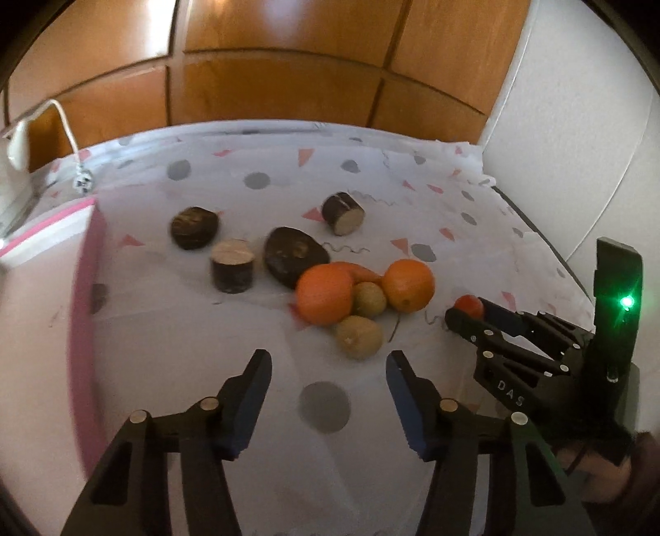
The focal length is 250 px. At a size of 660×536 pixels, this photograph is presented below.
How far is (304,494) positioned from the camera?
0.10 m

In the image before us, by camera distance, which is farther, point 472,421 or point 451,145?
point 451,145

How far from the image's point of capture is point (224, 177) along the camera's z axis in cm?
26.0

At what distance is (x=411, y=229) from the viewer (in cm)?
27.4

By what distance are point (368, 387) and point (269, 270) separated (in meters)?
0.10

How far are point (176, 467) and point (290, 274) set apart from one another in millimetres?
143

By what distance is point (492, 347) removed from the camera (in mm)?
135

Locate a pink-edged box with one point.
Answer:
(84, 289)

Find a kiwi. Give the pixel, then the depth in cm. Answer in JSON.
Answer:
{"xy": [357, 336], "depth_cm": 14.7}

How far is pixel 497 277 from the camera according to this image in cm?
25.6

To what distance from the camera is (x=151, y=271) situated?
0.532 ft

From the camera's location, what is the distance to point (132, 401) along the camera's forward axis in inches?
4.02

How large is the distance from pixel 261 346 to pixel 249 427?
2.86 inches

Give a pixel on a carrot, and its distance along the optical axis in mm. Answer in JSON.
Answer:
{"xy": [363, 272], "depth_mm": 188}

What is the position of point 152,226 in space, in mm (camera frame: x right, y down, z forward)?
(-164, -56, 190)

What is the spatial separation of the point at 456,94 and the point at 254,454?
0.72 metres

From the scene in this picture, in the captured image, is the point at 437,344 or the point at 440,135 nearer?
the point at 437,344

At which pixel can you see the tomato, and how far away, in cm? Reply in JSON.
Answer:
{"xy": [469, 306], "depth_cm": 18.2}

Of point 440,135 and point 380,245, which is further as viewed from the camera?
point 440,135

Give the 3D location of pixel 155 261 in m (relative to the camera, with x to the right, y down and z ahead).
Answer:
(-0.138, -0.021, 0.169)

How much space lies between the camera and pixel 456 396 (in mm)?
149
